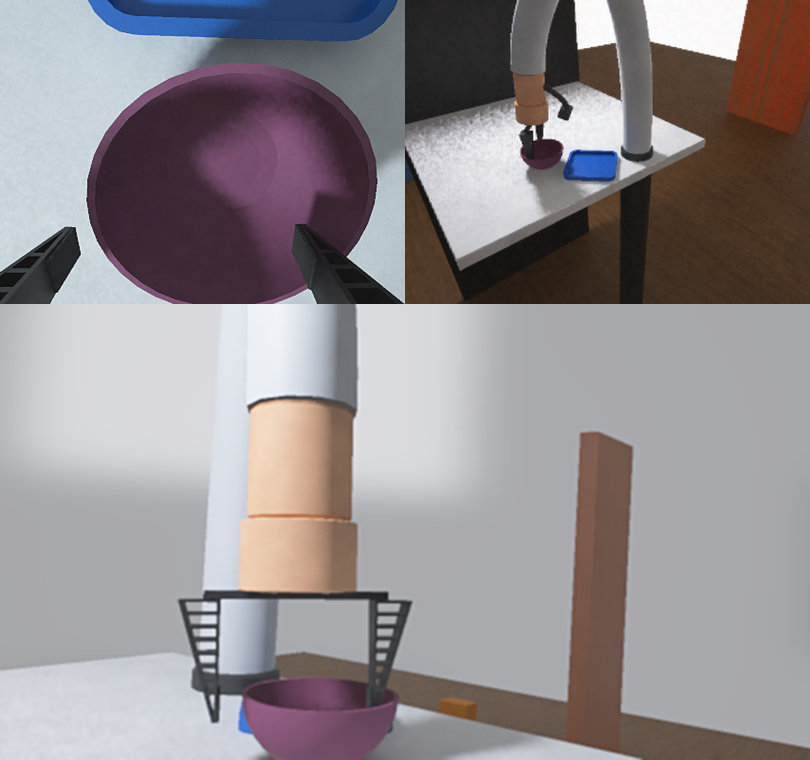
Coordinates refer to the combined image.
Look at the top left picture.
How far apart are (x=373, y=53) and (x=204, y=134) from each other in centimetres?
9.1

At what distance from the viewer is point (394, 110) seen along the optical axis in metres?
0.137

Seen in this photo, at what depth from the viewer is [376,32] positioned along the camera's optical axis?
122 mm

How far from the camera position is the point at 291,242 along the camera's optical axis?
13.4 cm

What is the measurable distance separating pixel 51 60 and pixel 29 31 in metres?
0.014

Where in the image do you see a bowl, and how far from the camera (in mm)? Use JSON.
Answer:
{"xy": [229, 185], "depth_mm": 147}

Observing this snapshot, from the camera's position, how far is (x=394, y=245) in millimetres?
173

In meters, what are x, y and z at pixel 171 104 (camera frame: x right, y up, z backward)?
(-0.014, 0.020, -0.113)

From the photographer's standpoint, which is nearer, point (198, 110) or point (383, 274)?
point (198, 110)

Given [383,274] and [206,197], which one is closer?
[206,197]

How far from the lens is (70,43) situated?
120mm

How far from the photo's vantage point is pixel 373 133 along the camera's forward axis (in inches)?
5.58

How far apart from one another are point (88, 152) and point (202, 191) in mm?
65

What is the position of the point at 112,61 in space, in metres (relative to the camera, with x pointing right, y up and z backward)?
(-0.043, 0.042, -0.124)

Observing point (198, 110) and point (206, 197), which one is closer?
point (198, 110)

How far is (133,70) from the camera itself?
0.126 m

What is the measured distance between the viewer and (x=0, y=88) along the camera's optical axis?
0.127m

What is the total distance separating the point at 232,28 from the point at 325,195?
0.087 metres
